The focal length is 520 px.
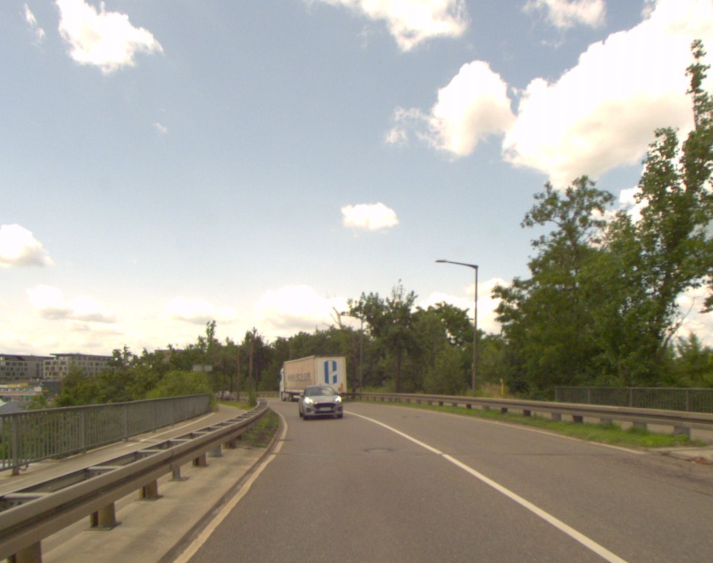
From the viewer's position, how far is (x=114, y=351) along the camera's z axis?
57166mm

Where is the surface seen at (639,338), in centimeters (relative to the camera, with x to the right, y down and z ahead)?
(892, 183, 1652)

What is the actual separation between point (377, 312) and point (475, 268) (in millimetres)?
7513

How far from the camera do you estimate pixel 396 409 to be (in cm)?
2867

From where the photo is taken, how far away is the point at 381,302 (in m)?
37.9

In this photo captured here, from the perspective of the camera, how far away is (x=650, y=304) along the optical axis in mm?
15300

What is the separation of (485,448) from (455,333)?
5188cm

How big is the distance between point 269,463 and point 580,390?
50.9 feet

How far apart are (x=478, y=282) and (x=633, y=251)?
16534mm

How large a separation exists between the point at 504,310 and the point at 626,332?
23.1 feet

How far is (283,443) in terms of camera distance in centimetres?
1456

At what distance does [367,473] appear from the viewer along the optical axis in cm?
902

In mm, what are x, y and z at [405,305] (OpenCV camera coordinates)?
(3425, 1734, 37115)

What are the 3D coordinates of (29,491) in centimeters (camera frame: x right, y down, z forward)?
(-484, 306, 726)

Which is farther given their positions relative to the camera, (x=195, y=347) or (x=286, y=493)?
(x=195, y=347)

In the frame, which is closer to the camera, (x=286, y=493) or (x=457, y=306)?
(x=286, y=493)

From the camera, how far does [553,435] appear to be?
1355cm

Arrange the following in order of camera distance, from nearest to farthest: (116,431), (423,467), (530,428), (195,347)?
(423,467) < (116,431) < (530,428) < (195,347)

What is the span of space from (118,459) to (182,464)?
4619 mm

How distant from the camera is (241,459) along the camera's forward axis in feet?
34.7

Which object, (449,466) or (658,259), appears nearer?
(449,466)

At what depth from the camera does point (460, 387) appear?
138 ft

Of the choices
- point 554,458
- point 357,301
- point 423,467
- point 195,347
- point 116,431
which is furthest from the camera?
point 195,347
